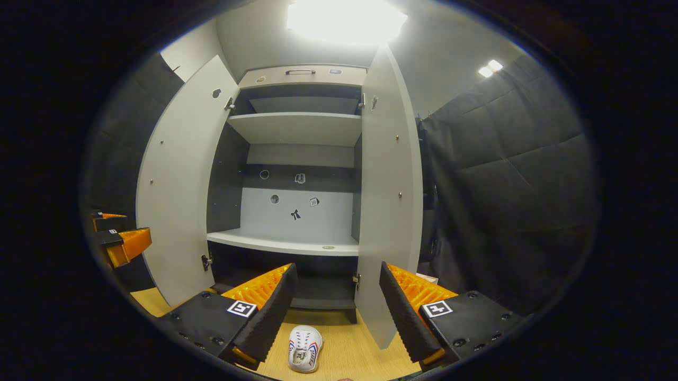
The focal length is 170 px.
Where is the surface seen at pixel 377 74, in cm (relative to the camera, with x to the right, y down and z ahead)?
(8.9, -32.9, 30.4)

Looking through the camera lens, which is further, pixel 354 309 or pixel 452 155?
pixel 452 155

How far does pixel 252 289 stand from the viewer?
0.087m

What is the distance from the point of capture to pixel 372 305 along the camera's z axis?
0.837 ft

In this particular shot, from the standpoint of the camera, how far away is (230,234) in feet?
1.540

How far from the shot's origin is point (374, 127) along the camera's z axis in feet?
1.135

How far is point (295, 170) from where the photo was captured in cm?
69.2

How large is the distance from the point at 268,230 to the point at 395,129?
0.639 m

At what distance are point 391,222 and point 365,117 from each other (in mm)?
359

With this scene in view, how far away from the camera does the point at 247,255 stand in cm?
61.7

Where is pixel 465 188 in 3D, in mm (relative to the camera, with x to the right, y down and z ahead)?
(713, -39, 778)

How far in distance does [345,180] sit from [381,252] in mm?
487

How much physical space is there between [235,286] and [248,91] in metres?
0.797

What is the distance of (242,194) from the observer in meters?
0.654

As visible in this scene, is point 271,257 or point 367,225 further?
point 271,257

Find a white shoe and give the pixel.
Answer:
[304, 354]

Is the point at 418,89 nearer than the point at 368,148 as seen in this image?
No

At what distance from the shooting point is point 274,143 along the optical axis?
0.690 meters
